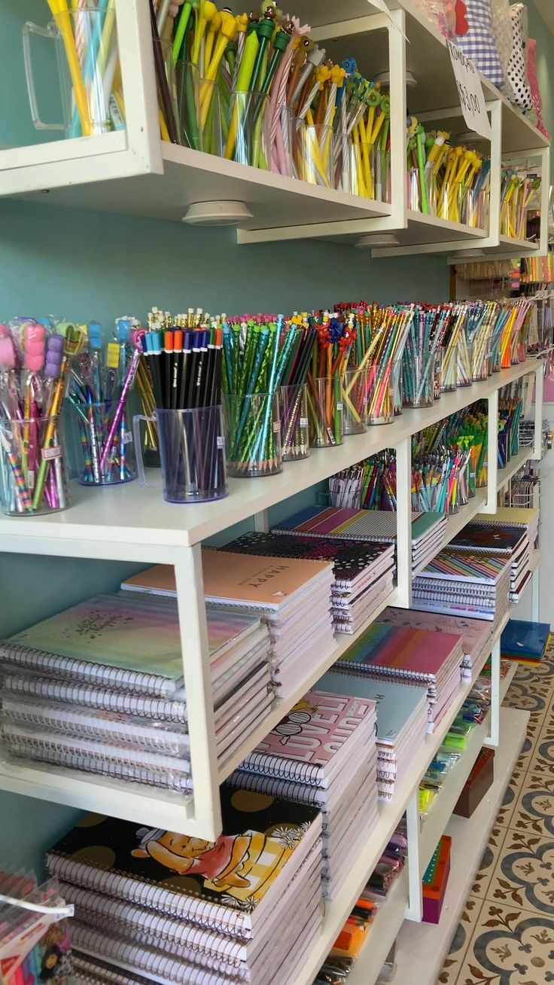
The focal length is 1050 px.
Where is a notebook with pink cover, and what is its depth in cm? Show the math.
Location: (311, 737)
Opposite edges: (249, 771), (370, 699)
Size in pixels = sqrt((370 - 249)**2 + (771 - 699)**2) = 141 px
Physical size ~ 18.7 cm
Distance from the camera = focal length * physical size / size in pixels = 1050 * 18.7 / 141 = 139.3 cm
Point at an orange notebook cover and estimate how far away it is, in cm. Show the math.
Location: (241, 578)
Opposite edges: (123, 582), (332, 576)
Size in pixels = sqrt((332 - 123)**2 + (582 - 576)**2) = 209 px
Physical size ~ 25.5 cm
Distance from the camera = focal length * physical size / size in pixels = 1050 * 25.5 / 209 = 128.1 cm
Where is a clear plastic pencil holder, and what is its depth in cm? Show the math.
Location: (188, 454)
Opposite edges: (176, 411), (201, 501)
Size in pixels = sqrt((201 - 176)**2 + (501 - 411)**2) = 93 px
Physical size ~ 9.3 cm
Distance from the camera = focal length * physical size / size in pixels = 1050 * 9.3 / 93 = 105.0 cm
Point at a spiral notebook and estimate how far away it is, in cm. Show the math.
Location: (205, 868)
Opposite edges: (47, 868), (307, 854)
Size in pixels = sqrt((307 - 47)**2 + (868 - 854)**2) = 260 px
Physical size ~ 29.4 cm
Distance from the camera = focal length * physical size / size in pixels = 1050 * 29.4 / 260 = 118.7 cm
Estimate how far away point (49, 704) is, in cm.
111.5
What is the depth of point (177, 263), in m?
1.401
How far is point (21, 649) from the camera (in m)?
1.119
